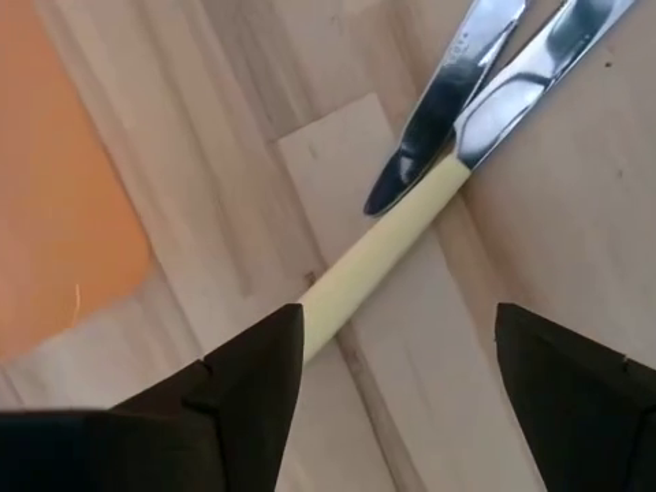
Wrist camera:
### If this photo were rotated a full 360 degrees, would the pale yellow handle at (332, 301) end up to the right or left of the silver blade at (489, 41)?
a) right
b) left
b

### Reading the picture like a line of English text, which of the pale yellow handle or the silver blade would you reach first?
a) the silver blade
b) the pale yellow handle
b

